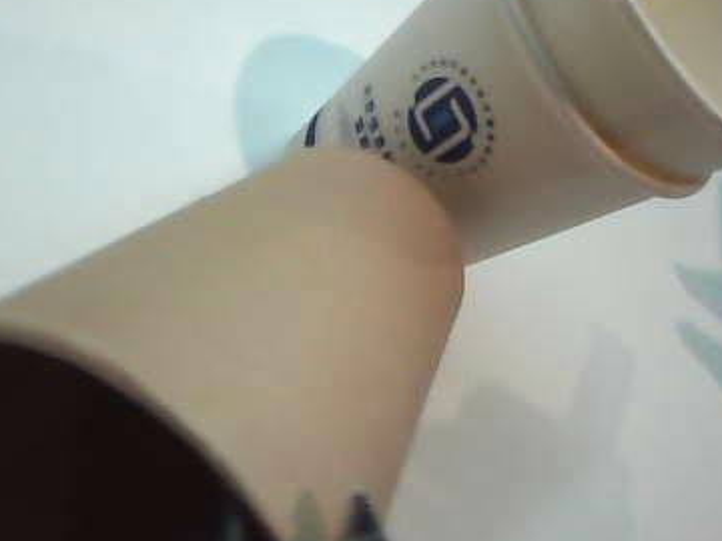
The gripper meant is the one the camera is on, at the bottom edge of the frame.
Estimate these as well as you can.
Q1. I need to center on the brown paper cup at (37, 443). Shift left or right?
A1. Left

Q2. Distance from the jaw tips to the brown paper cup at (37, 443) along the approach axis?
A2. About 4.7cm

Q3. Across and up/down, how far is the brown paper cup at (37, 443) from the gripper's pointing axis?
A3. 5.0cm to the left and 3.7cm down

